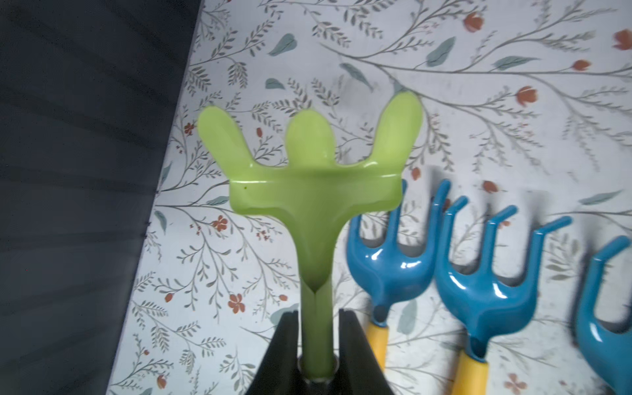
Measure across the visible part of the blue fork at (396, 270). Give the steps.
Real size ≈ 6.8 cm
Edge pixels: (347, 262), (431, 277)
Apparent size = √((431 - 347)² + (277 - 262)²) = 85 px
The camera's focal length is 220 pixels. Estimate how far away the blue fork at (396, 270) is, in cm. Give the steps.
Distance from the camera = focal length · real size / apparent size = 220 · 6.8 / 85 = 17.6 cm
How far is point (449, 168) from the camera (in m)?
0.188
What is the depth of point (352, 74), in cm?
21.1
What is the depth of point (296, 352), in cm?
7.5
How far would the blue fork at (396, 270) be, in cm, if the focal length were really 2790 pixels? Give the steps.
Distance from the camera = focal length · real size / apparent size = 2790 · 6.8 / 85 = 223.2 cm
